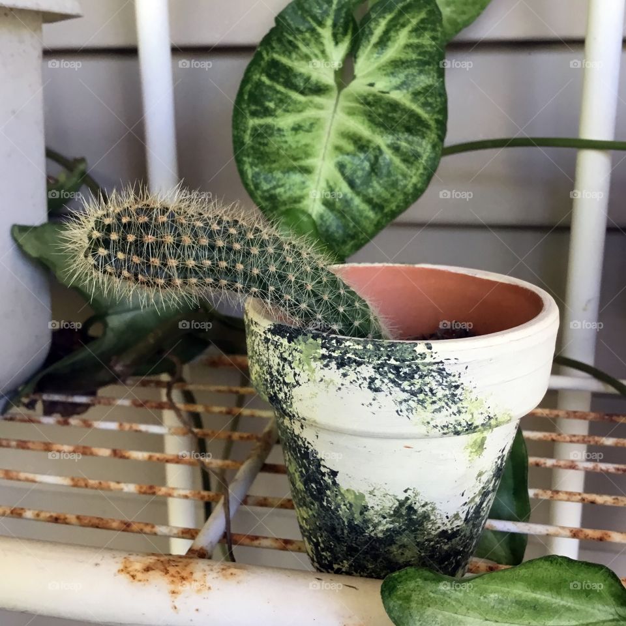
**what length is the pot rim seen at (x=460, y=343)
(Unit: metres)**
My estimate is 0.102 metres.

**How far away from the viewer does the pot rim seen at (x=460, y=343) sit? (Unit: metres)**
It's 0.284 metres away.

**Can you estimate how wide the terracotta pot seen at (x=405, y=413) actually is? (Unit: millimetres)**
Close to 105 millimetres.

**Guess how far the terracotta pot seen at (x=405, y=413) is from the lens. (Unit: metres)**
0.289 metres.

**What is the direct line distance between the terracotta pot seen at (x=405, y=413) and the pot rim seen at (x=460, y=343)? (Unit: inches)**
The distance is about 1.2 inches.

